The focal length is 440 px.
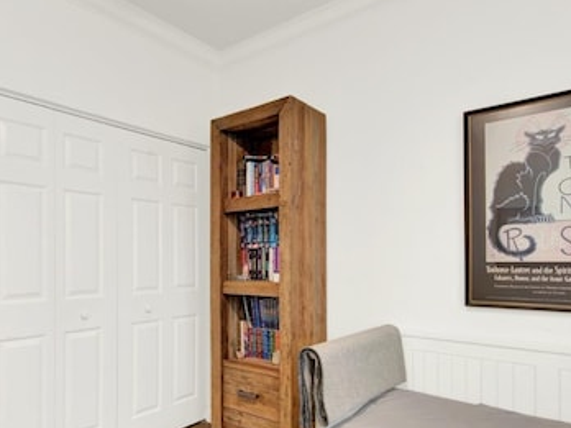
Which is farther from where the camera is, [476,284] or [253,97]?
[253,97]

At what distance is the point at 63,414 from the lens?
209 cm

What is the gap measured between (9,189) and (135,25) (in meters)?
1.34

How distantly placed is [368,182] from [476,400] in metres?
1.25

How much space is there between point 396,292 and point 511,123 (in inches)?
38.1

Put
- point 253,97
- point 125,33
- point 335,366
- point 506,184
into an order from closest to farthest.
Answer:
point 335,366, point 506,184, point 125,33, point 253,97

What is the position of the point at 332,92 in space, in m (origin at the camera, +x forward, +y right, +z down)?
(2.84, 0.25, -0.72)

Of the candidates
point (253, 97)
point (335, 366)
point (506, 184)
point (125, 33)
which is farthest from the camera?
point (253, 97)

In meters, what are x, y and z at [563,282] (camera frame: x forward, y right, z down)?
(2.13, 1.18, 0.32)

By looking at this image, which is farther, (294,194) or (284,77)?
(284,77)

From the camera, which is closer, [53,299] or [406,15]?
[53,299]

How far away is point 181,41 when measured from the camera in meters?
3.03

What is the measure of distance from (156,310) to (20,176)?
118 cm

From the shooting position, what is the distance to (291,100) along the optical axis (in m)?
2.52

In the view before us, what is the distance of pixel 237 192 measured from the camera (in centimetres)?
281

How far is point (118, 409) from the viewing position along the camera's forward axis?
240 cm

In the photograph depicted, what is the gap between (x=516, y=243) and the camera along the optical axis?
2.24 m

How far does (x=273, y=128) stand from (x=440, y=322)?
1496 mm

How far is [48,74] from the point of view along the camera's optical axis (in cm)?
219

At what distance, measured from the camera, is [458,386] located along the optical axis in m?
2.28

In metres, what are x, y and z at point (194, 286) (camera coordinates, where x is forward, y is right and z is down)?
(3.03, -0.66, 0.52)

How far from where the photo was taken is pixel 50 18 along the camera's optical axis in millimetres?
2246

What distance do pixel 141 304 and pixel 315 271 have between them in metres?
1.10
